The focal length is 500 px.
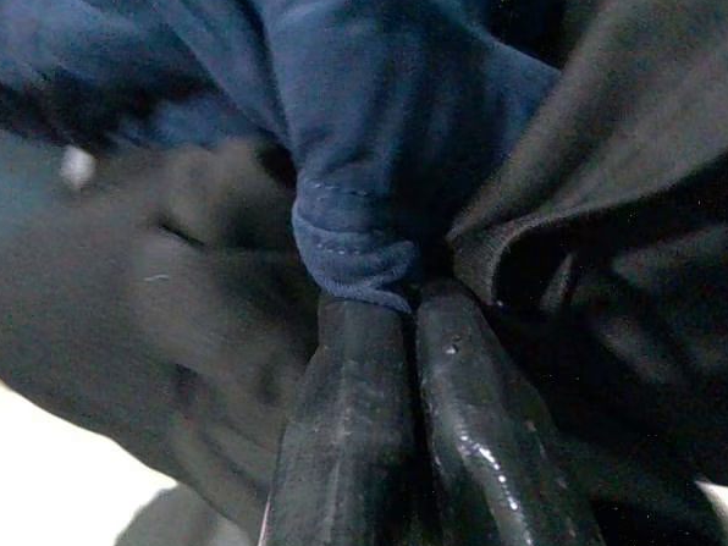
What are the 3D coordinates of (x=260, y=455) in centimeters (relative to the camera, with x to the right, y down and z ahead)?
(-2.1, 3.6, 9.9)

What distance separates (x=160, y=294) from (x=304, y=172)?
4.3 cm

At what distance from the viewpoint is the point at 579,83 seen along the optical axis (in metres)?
0.077

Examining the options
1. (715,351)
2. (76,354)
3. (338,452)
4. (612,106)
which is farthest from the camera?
(76,354)

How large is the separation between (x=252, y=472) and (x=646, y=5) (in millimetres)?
106

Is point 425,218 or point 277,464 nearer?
point 277,464

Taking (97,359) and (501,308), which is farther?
(97,359)

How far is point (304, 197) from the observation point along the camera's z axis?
79mm

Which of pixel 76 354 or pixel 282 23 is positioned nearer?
pixel 282 23

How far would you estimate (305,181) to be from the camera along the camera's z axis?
0.257ft

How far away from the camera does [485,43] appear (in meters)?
0.080

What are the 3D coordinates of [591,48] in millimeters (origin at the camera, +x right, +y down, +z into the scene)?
(35, -34, 75)

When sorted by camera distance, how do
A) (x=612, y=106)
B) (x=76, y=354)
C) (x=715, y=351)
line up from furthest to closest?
1. (x=76, y=354)
2. (x=715, y=351)
3. (x=612, y=106)

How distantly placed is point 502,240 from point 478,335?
2.0 cm

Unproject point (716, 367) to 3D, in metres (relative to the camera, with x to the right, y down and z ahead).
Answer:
(0.070, 0.019, 0.097)

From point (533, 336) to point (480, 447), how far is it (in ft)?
0.139

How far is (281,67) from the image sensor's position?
7.4cm

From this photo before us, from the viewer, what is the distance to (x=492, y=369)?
6.2 centimetres

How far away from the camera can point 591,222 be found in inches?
3.35

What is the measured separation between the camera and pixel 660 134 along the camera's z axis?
0.072m

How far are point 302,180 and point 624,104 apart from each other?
0.168 feet

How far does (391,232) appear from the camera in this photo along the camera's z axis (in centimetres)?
7.8
